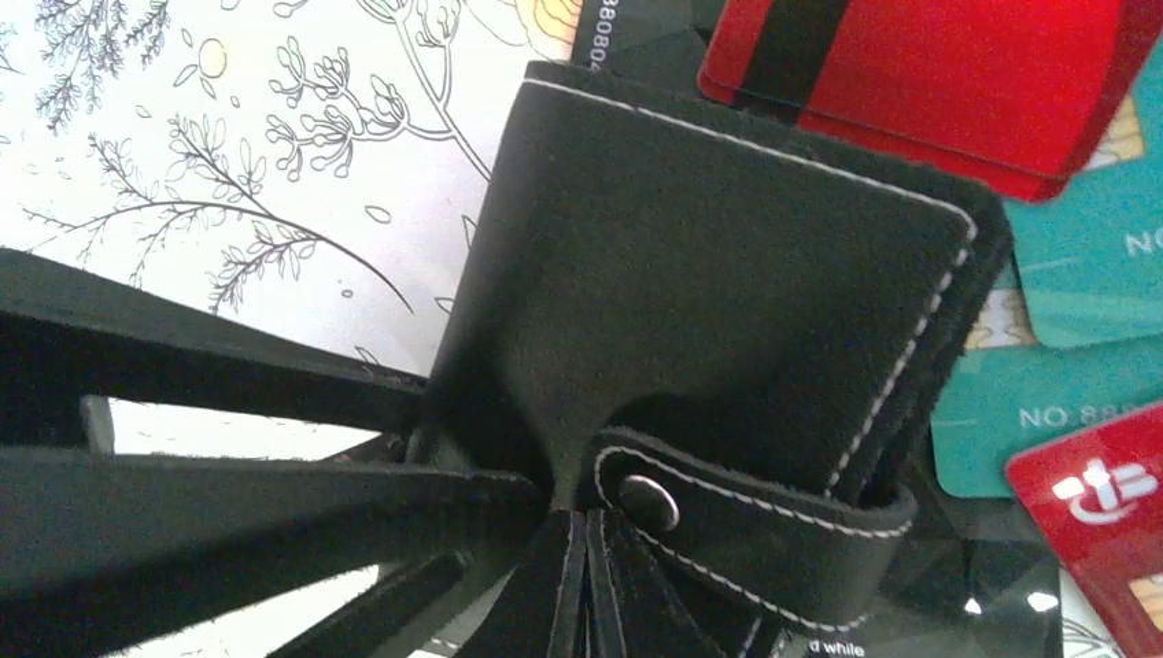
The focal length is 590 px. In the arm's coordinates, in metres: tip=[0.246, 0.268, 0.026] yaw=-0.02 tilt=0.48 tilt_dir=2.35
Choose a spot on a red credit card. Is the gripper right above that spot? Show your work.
Red credit card: at (1084, 480)
Spot straight below the gripper: (632, 500)
Gap right in the picture ≈ 0.068 m
Gap up in the picture ≈ 0.013 m
Picture right, in the arm's axes = (cos(yaw), sin(yaw)) = (cos(-0.02), sin(-0.02)) = (1.000, -0.020)
Picture up, in the arm's axes = (-sin(yaw), cos(yaw)) = (0.020, 1.000)
Move = gap right * picture right + gap up * picture up = 0.068 * (1.000, -0.020) + 0.013 * (0.020, 1.000) = (0.068, 0.012) m
Goal = tip + move = (0.246, 0.268) + (0.068, 0.012) = (0.314, 0.280) m
Distance to move = sqrt(0.068^2 + 0.012^2) = 0.069 m
Lined up (within 0.02 m)? 0.069 >= 0.02, so no
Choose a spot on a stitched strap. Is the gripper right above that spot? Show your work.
Stitched strap: at (793, 551)
Spot straight below the gripper: (632, 500)
Gap right in the picture ≈ 0.030 m
Gap up in the picture ≈ 0.007 m (measured in the arm's xy plane; from this camera angle, the point appears below the landing spot)
Picture right, in the arm's axes = (cos(yaw), sin(yaw)) = (cos(-0.02), sin(-0.02)) = (1.000, -0.020)
Picture up, in the arm's axes = (-sin(yaw), cos(yaw)) = (0.020, 1.000)
Move = gap right * picture right + gap up * picture up = 0.030 * (1.000, -0.020) + 0.007 * (0.020, 1.000) = (0.030, 0.006) m
Goal = tip + move = (0.246, 0.268) + (0.030, 0.006) = (0.276, 0.274) m
Distance to move = sqrt(0.030^2 + 0.006^2) = 0.031 m
Lined up (within 0.02 m)? 0.031 >= 0.02, so no
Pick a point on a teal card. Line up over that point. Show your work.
Teal card: at (1088, 236)
Spot straight below the gripper: (632, 500)
Gap right in the picture ≈ 0.066 m
Gap up in the picture ≈ 0.047 m
Picture right, in the arm's axes = (cos(yaw), sin(yaw)) = (cos(-0.02), sin(-0.02)) = (1.000, -0.020)
Picture up, in the arm's axes = (-sin(yaw), cos(yaw)) = (0.020, 1.000)
Move = gap right * picture right + gap up * picture up = 0.066 * (1.000, -0.020) + 0.047 * (0.020, 1.000) = (0.067, 0.046) m
Goal = tip + move = (0.246, 0.268) + (0.067, 0.046) = (0.313, 0.314) m
Distance to move = sqrt(0.067^2 + 0.046^2) = 0.081 m
Lined up before moving (within 0.02 m)? 0.081 >= 0.02, so no
